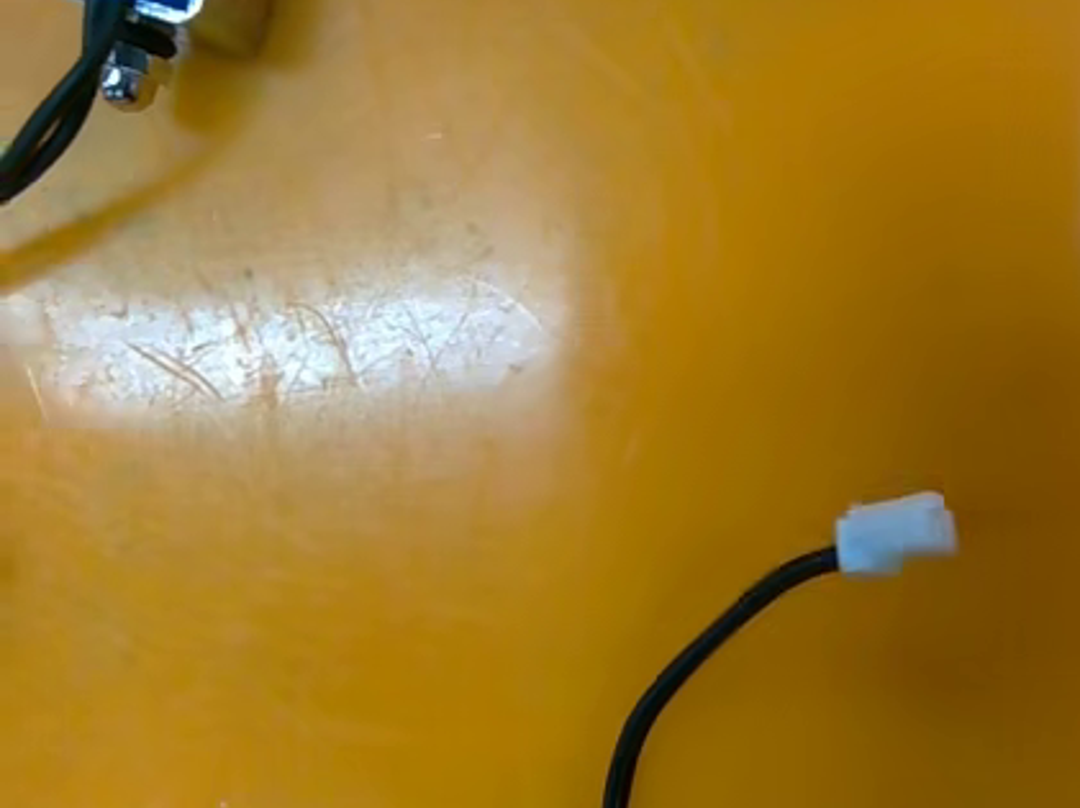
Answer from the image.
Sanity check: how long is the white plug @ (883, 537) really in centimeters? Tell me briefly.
Estimated 1.2 cm.
